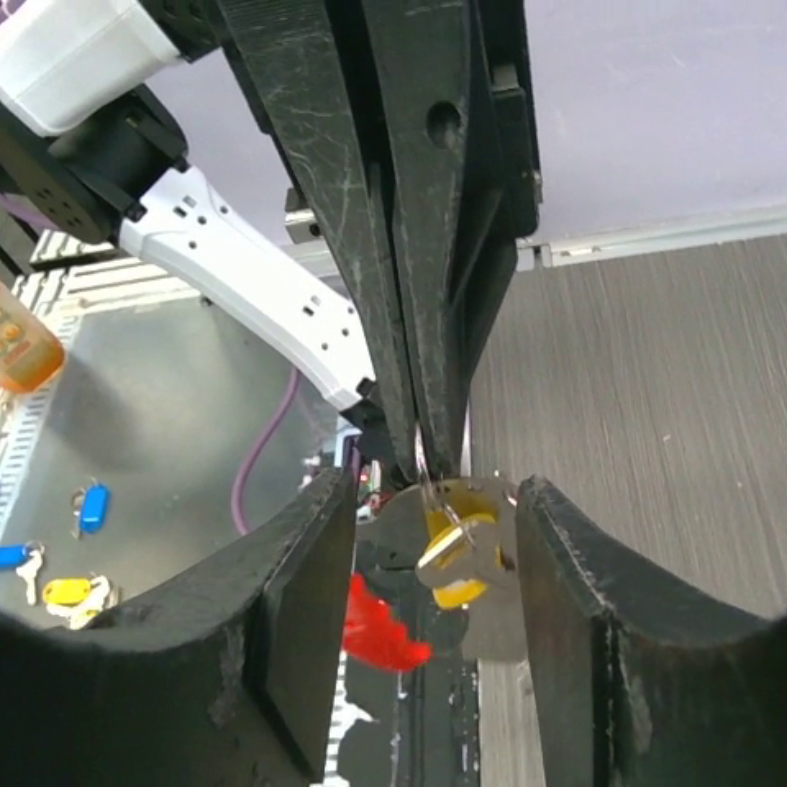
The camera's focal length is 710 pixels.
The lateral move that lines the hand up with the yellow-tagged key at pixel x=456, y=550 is 0.2 inches right.
